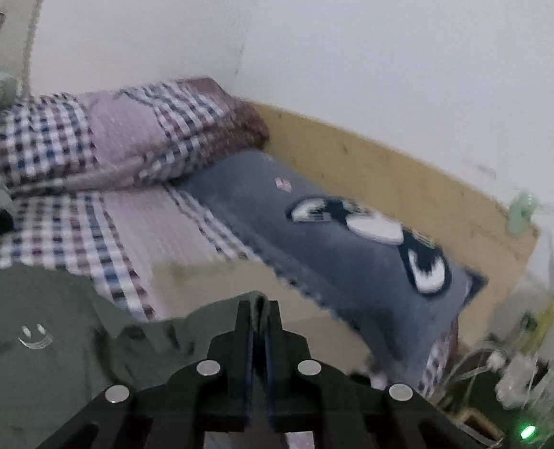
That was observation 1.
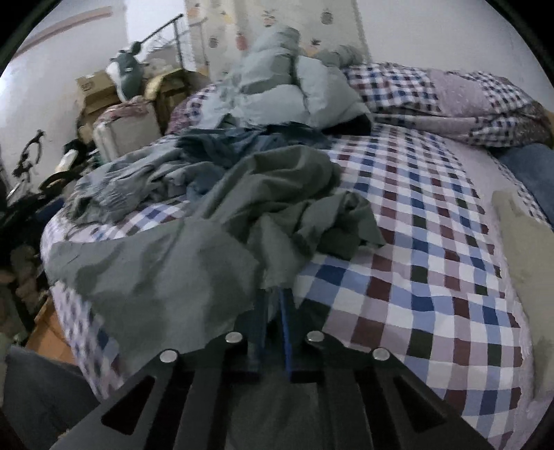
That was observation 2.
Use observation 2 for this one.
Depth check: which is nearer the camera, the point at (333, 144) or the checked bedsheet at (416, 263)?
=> The checked bedsheet at (416, 263)
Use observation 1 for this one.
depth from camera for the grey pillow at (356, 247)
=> Roughly 63.4 centimeters
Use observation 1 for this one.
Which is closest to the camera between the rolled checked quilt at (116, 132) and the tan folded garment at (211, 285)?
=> The tan folded garment
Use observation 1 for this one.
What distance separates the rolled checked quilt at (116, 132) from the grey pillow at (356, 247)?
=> Roughly 74.2 centimeters
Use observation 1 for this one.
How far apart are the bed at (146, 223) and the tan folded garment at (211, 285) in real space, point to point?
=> Roughly 30.5 centimeters
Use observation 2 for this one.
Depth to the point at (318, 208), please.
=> Roughly 20.9 centimeters
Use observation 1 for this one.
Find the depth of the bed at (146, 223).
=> Roughly 73.8 centimeters
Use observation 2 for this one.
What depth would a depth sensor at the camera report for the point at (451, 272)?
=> Roughly 18.7 centimeters
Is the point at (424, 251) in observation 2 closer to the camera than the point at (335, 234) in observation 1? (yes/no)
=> Yes
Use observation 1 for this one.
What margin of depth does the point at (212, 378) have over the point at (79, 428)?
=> Roughly 2.6 centimeters
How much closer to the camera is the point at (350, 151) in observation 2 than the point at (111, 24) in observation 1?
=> 46.5 centimeters
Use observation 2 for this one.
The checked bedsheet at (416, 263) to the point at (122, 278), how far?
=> Roughly 33.2 centimeters
